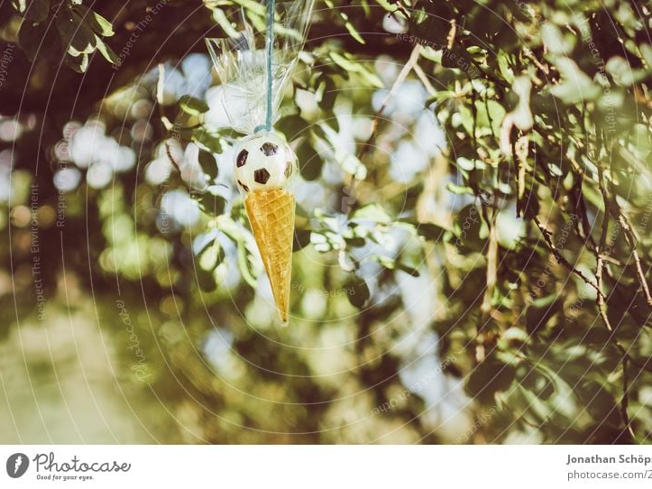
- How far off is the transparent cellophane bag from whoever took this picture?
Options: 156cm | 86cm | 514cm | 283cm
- 86cm
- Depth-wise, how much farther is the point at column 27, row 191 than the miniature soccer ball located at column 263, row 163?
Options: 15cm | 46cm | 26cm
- 15cm
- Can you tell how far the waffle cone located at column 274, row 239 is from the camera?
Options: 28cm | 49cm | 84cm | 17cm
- 84cm
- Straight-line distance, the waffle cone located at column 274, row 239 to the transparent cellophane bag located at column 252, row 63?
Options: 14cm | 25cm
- 14cm
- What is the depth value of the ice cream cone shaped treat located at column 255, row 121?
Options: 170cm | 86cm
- 86cm
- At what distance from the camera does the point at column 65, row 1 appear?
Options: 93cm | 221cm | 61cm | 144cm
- 93cm
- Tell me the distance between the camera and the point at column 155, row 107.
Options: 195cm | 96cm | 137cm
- 96cm
